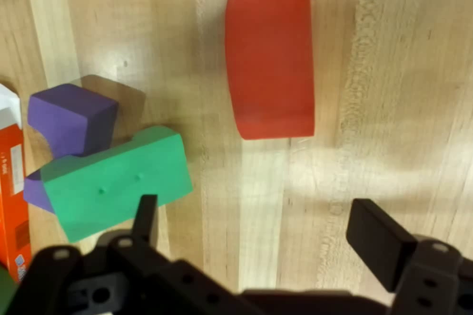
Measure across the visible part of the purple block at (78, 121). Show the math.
Real size ≈ 5.2 cm
Opposite edges: (27, 121), (115, 121)
Apparent size = 115 - 27 = 88 px
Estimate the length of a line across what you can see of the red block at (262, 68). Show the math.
Real size ≈ 3.7 cm
Opposite edges: (226, 70), (313, 67)
Apparent size = sqrt((313 - 226)^2 + (70 - 67)^2) = 87 px
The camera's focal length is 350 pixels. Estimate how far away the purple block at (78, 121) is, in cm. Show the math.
Distance from the camera = focal length * real size / apparent size = 350 * 5.2 / 88 = 20.7 cm
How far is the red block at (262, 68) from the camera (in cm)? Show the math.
Distance from the camera = focal length * real size / apparent size = 350 * 3.7 / 87 = 14.9 cm
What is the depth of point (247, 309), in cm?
7.7
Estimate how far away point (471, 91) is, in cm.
16.8
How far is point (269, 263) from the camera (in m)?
0.241
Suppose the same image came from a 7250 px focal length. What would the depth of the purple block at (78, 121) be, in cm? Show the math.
Distance from the camera = focal length * real size / apparent size = 7250 * 5.2 / 88 = 428.4 cm
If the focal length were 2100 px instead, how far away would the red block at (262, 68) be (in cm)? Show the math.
Distance from the camera = focal length * real size / apparent size = 2100 * 3.7 / 87 = 89.3 cm
